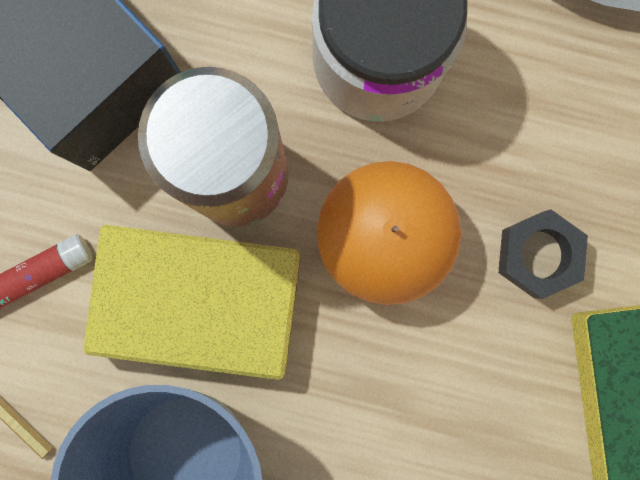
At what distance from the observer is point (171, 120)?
0.349m

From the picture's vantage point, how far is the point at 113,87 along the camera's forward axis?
41.1 centimetres

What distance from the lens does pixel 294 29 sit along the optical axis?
0.487 meters

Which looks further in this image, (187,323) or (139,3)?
(139,3)

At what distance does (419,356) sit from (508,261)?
0.067 m

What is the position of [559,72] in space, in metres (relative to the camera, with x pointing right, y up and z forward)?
(0.124, 0.087, 0.486)

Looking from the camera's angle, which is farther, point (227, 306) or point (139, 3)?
point (139, 3)

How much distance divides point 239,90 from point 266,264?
0.397 feet

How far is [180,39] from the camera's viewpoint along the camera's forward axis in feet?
1.594

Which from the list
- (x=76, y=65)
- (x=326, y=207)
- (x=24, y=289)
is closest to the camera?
(x=76, y=65)

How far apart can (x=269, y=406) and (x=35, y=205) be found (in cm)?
15.8

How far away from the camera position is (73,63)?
41.1 cm

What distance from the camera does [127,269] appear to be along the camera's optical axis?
450 mm

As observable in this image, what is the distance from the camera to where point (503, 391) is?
0.479 m

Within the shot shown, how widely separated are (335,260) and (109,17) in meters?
0.148

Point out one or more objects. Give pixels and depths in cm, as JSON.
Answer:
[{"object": "nut", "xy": [569, 254], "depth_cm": 46.6}]

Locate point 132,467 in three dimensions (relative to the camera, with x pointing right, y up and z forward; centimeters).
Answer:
(-9.4, -11.4, 47.2)

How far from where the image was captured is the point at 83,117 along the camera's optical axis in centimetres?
41.0
